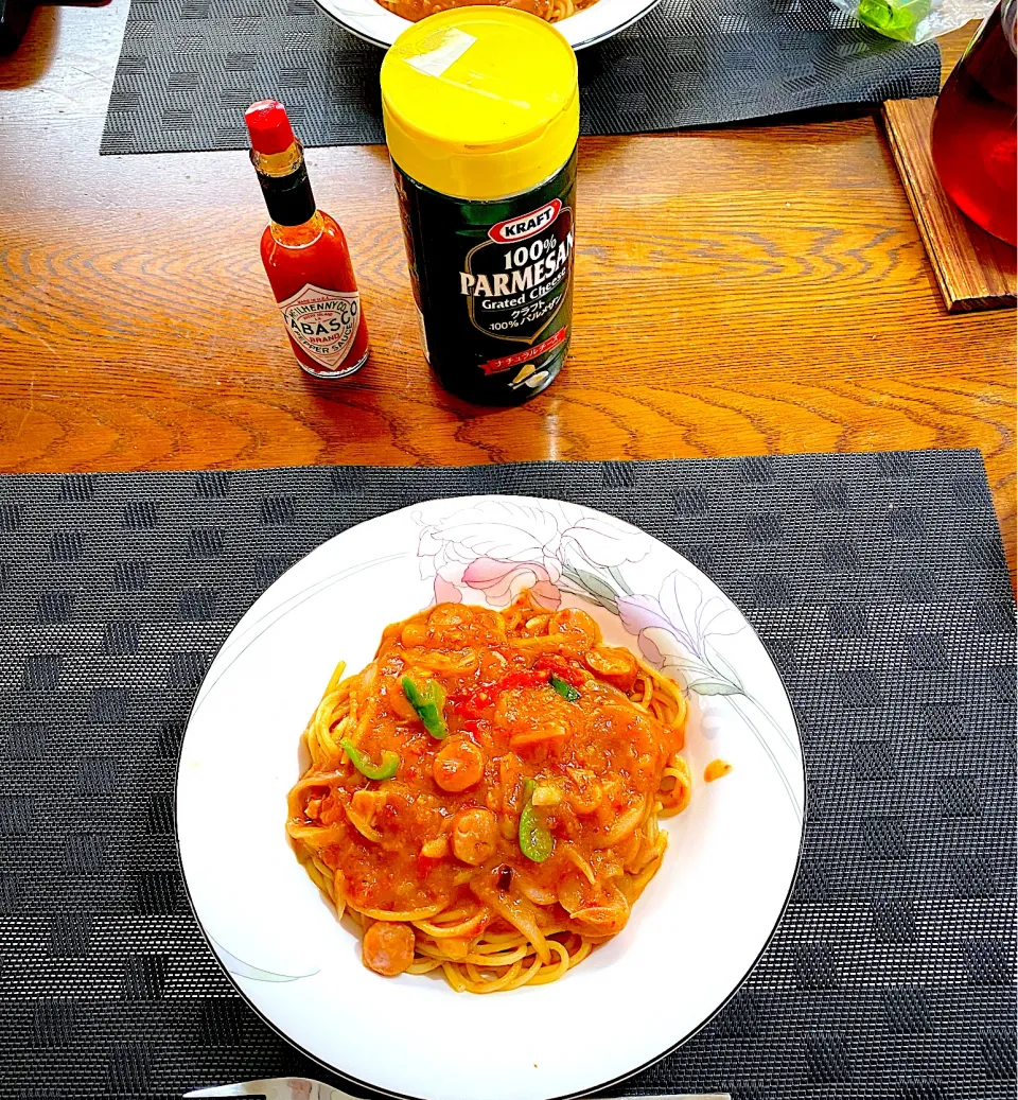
Question: I want to know how far the tabasco label is from the camera. Answer in a sentence.
Answer: It's about 63.4 cm away.

Question: Seen from the camera, which is farther off, the tabasco sauce bottle or the yellow plastic lid? Answer in a sentence.
Answer: The tabasco sauce bottle, it's more distant.

Question: From this vantage point, how far off is the point at (905,422)? Tell me briefly.
Answer: Depth: 65.3 cm.

Question: distance from camera to the point at (438,470)? Tell me briefly.
Answer: Maybe 64.5 cm.

Question: Measure how far the yellow plastic lid seen at (480,102) and the tabasco sauce bottle seen at (303,254) are from each other. Tell me briefly.
Answer: Around 11.9 cm, point to point.

Question: Tell me how far into the scene the point at (506,385) sits, measured from the camera. Tell me briefly.
Answer: 64.2 cm.

Question: What's the depth of the point at (72,448) in this frame? Answer in a sentence.
Answer: I'd estimate 65.6 cm.

Question: Please estimate how far the point at (438,470) lies from the tabasco label seen at (323,326). Tell me briefly.
Answer: Close to 8.1 cm.

